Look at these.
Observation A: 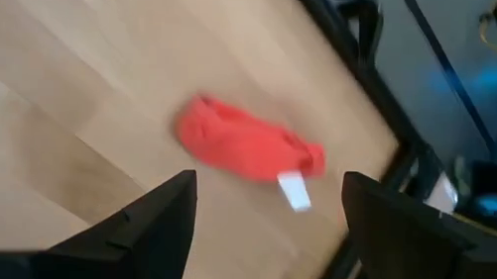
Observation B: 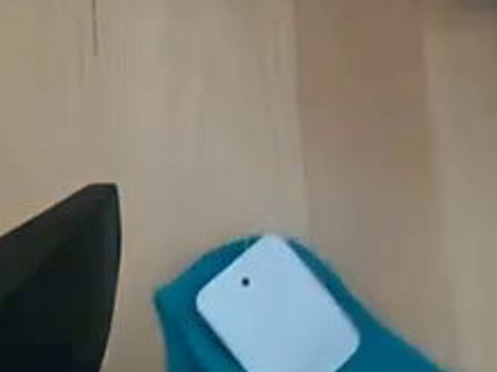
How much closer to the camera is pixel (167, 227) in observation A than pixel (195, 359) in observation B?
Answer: 17.7 cm
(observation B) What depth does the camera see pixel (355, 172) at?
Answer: around 27.4 cm
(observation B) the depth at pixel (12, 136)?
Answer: around 26.5 cm
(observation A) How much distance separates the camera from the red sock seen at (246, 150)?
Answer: around 29.5 cm
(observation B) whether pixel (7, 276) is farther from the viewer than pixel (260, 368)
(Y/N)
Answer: N
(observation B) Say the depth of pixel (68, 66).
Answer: around 27.1 cm
